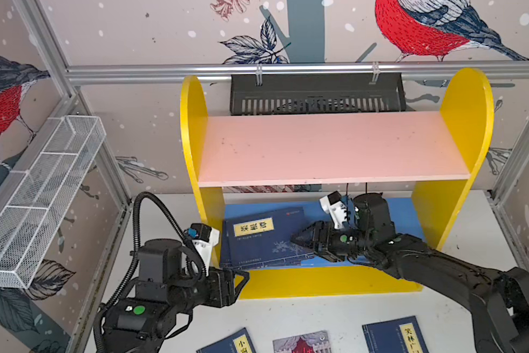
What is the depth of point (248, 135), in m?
0.77
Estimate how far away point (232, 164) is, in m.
0.73
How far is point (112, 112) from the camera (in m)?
1.03
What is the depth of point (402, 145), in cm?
76.2
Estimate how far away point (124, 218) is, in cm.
123.9
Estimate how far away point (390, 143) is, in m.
0.76
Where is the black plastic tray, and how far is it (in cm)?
(265, 98), 95.5 cm
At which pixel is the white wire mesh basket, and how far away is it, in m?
(8, 256), 0.705 m
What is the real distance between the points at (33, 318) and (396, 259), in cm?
77.5
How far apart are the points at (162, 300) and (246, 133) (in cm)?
36.8
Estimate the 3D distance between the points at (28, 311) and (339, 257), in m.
0.68
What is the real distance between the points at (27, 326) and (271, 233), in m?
0.56
